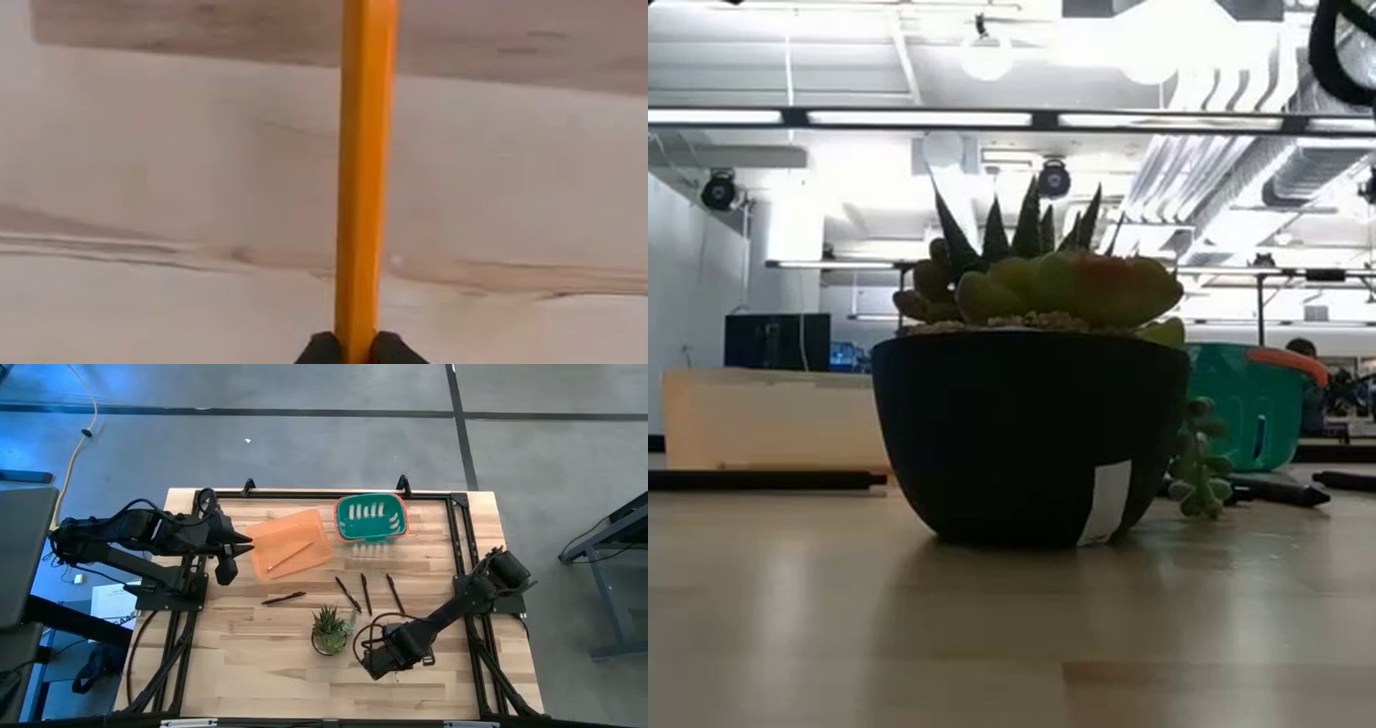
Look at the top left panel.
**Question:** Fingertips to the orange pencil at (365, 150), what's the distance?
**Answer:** roughly 4.0 centimetres

